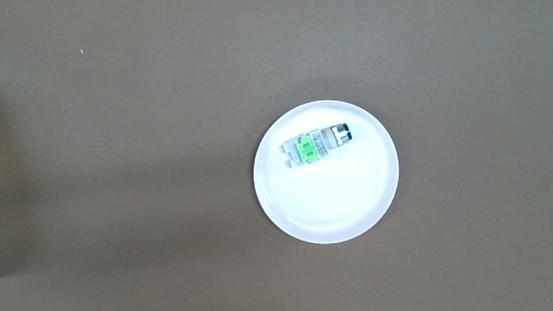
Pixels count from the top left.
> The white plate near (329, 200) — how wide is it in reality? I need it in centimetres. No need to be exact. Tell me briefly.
The white plate near (329, 200): about 18 centimetres.
